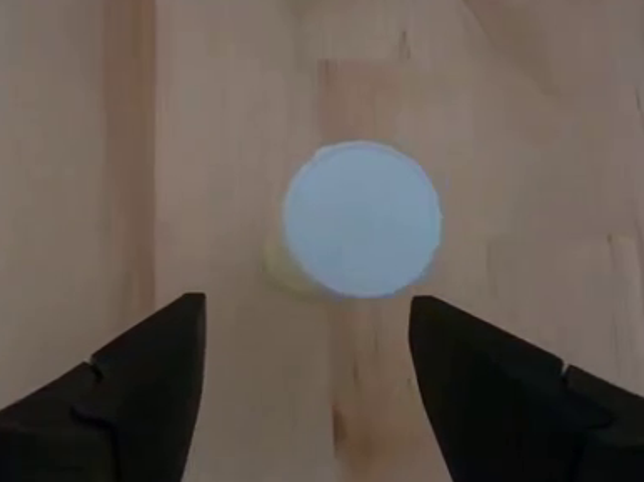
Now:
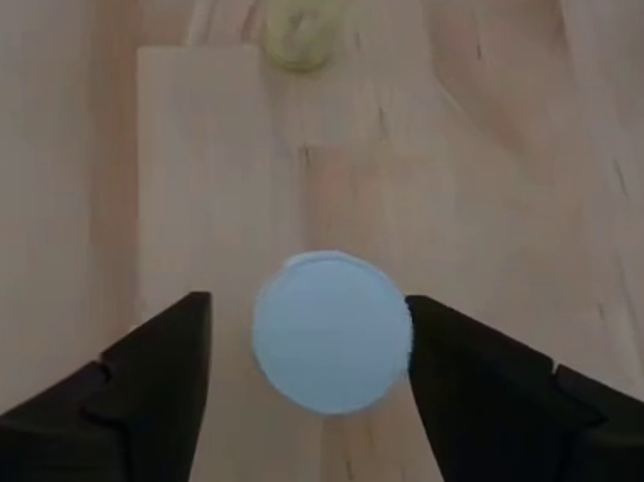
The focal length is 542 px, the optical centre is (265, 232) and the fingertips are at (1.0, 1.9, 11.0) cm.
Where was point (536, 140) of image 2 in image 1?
[558, 65]
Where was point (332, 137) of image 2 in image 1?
[353, 53]
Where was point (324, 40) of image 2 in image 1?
out of view
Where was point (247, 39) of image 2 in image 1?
out of view
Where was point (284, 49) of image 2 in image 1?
out of view
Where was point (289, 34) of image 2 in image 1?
out of view
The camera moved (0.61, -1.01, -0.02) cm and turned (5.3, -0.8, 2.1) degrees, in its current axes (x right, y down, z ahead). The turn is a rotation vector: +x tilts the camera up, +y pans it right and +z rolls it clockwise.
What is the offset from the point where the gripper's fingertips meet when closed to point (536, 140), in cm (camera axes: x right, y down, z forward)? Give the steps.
In image 1: (558, 65)
Lens distortion: small
Without the rotation = (558, 65) rotated by (-5.3, 0.8, -2.1) degrees = (555, 107)
Disparity in y = 107 - 140 = -33 px
Pixels from centre = 107 - 232 = -125 px
Depth = (focal length · move down - pixels from centre · move ahead) / disparity = (542 · (-1.01) - (-125) · (-0.02)) / (-33) = (-547.42 - 2.5) / (-33) = -549.92 / (-33) = 16.7 cm
Right of the camera = (x - centre x) · depth / focal length = (536 - 265) · 16.7 / 542 = 8.3 cm
Down from the camera = (y - centre y) · depth / focal length = (140 - 232) · 16.7 / 542 = -2.8 cm
Offset = (right, down, depth) - fingertips = (8.3, -2.8, 16.7) - (1.0, 1.9, 11.0) = (7.3, -4.7, 5.7) cm
Between the fingers? no
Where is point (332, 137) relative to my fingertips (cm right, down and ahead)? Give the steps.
In image 1: (353, 53)
Lens distortion: small
Without the rotation = (353, 53) rotated by (-5.3, 0.8, -2.1) degrees = (353, 104)
Disparity in y = 104 - 137 = -33 px
Pixels from centre = 104 - 232 = -128 px
Depth = (focal length · move down - pixels from centre · move ahead) / disparity = (542 · (-1.01) - (-128) · (-0.02)) / (-33) = (-547.42 - 2.56) / (-33) = -549.98 / (-33) = 16.7 cm
Right of the camera = (x - centre x) · depth / focal length = (332 - 265) · 16.7 / 542 = 2.1 cm
Down from the camera = (y - centre y) · depth / focal length = (137 - 232) · 16.7 / 542 = -2.9 cm
Offset = (right, down, depth) - fingertips = (2.1, -2.9, 16.7) - (1.0, 1.9, 11.0) = (1.1, -4.8, 5.7) cm
Between the fingers? no
